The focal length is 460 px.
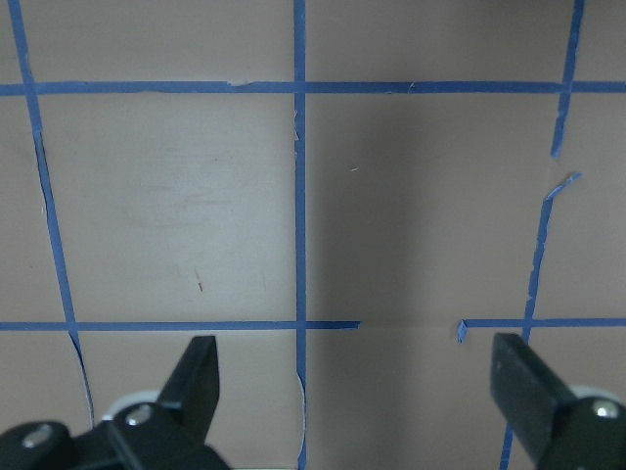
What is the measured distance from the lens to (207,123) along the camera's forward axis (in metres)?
0.412

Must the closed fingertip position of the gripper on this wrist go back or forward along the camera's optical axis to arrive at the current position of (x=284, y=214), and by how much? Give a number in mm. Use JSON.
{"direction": "forward", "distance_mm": 281}

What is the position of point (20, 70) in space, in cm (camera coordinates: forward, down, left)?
(39.6, -14.2, 26.1)

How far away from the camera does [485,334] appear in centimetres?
48.5

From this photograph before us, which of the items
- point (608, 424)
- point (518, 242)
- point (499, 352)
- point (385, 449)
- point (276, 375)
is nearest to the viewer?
point (608, 424)

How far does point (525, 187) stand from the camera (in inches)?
17.14

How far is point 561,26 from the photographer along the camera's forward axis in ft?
1.284

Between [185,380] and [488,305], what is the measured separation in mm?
416

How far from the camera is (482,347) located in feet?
1.607

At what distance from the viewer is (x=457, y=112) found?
413mm

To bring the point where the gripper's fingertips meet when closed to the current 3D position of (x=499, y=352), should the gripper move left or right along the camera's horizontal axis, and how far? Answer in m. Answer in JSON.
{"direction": "right", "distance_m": 0.042}

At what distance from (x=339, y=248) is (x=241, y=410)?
0.221 metres

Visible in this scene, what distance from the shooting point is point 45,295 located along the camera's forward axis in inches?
18.24

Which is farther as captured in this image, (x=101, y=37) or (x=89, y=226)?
(x=89, y=226)

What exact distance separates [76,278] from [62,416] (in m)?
0.175

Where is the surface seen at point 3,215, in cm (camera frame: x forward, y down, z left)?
(43.6, -1.7, 30.4)

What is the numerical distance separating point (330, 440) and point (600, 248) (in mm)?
356

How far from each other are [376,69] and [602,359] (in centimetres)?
39.4

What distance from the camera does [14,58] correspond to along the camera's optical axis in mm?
392

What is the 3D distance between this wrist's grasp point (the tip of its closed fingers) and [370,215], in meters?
0.291

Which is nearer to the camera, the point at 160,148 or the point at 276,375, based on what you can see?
the point at 160,148

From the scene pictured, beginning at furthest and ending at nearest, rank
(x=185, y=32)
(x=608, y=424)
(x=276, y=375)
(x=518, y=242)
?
(x=276, y=375)
(x=518, y=242)
(x=185, y=32)
(x=608, y=424)

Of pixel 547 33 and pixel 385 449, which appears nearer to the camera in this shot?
pixel 547 33

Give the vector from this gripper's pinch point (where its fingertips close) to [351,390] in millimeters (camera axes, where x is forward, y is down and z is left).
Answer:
(346, 134, -23)

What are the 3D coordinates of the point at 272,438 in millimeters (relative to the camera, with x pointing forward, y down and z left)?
(524, 234, 55)

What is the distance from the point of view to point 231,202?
43.5cm

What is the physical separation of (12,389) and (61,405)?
5.5 cm
